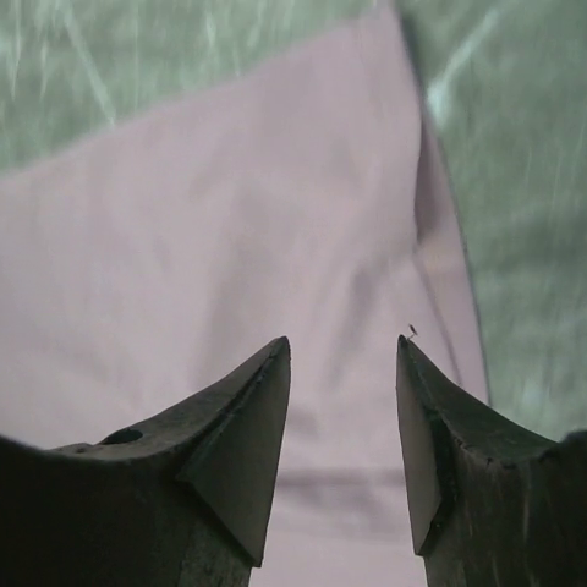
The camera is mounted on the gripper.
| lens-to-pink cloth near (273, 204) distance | 22.8 cm |
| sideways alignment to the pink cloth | left by 3.6 cm |
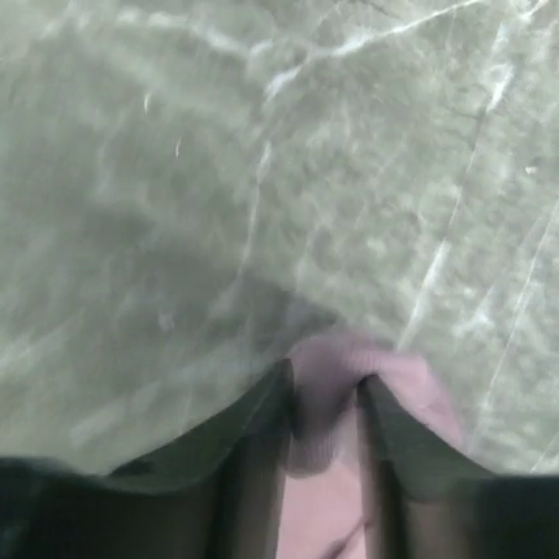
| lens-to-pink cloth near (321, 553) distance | 33.9 cm |
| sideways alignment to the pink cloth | left by 0.9 cm |
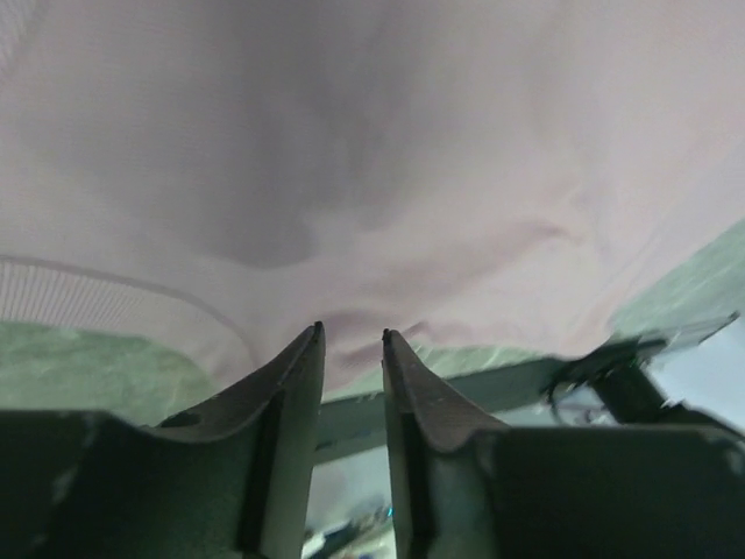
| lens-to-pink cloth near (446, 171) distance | 16.7 cm |
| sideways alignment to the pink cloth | right by 3.3 cm |
